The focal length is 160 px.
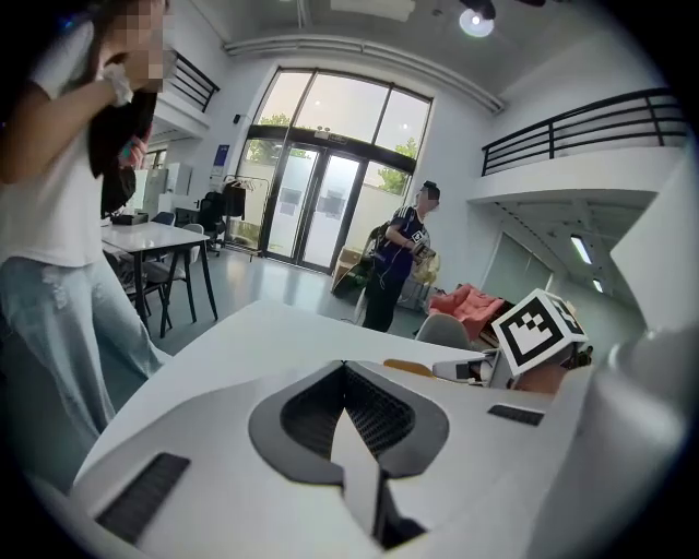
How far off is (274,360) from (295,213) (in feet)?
10.555

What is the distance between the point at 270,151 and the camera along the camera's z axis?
2.625 meters

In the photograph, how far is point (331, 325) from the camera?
452mm

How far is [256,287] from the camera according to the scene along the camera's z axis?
2.052m

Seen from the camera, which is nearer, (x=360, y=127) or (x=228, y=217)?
(x=360, y=127)

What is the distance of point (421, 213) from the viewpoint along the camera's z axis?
3.940ft

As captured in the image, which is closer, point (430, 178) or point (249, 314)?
point (249, 314)

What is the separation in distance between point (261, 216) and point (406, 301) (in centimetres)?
331.4

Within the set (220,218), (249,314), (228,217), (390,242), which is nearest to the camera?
(249,314)

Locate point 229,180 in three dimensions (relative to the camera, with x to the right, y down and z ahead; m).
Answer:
(-2.233, -1.901, 2.505)

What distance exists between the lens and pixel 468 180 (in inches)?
97.79

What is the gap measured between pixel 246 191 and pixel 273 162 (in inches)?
31.44

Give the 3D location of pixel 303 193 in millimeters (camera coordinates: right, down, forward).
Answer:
(-824, -1650, 2920)

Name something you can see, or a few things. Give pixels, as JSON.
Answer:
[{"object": "container", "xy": [406, 369]}]

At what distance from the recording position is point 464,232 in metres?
2.779

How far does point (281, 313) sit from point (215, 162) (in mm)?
3902

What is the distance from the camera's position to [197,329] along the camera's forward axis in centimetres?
102.8

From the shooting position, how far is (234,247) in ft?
10.183
